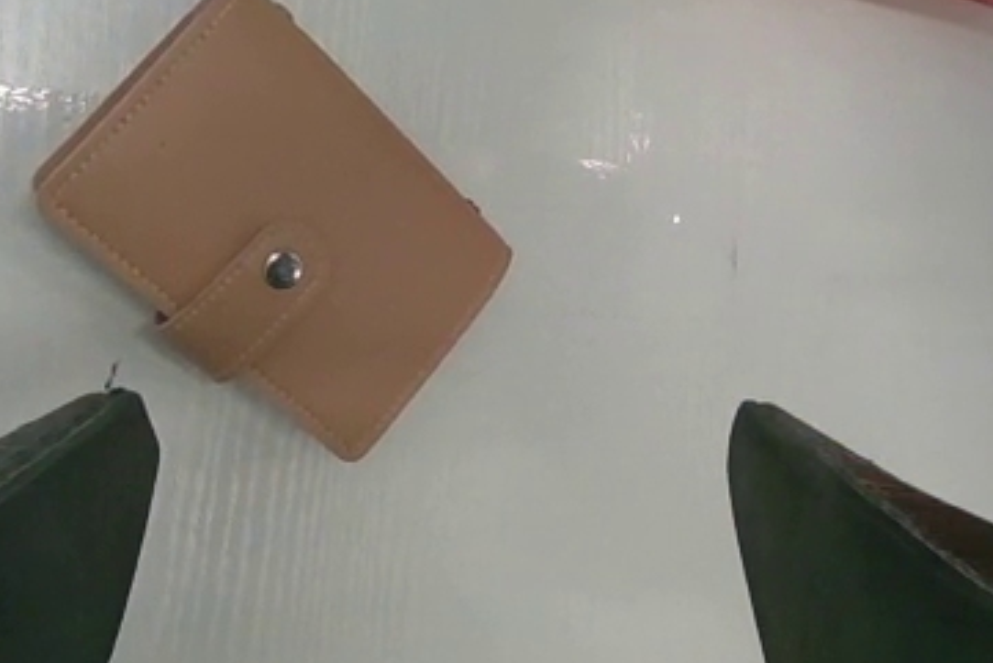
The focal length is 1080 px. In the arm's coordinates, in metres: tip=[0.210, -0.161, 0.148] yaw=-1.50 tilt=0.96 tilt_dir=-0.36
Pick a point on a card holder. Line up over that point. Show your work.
Card holder: at (312, 259)
Going straight down, the gripper lands at: (194, 343)
Gap right in the picture: about 0.028 m
Gap up in the picture: about 0.020 m
Picture right, in the arm's axes = (cos(yaw), sin(yaw)) = (cos(-1.50), sin(-1.50)) = (0.071, -0.997)
Picture up, in the arm's axes = (-sin(yaw), cos(yaw)) = (0.997, 0.071)
Move = gap right * picture right + gap up * picture up = 0.028 * (0.071, -0.997) + 0.020 * (0.997, 0.071) = (0.022, -0.026) m
Goal = tip + move = (0.210, -0.161) + (0.022, -0.026) = (0.232, -0.187) m
Length of the move = sqrt(0.022^2 + (-0.026)^2) = 0.034 m
Lined up to begin with (within 0.02 m)? 0.034 >= 0.02, so no
